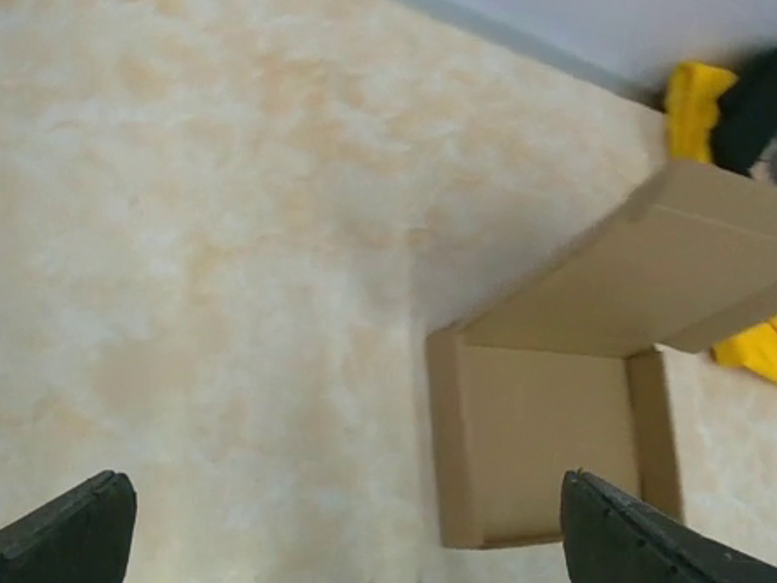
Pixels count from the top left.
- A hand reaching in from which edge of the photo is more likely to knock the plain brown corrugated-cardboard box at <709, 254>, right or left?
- Right.
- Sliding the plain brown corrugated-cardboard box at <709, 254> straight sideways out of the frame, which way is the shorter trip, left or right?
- Right.
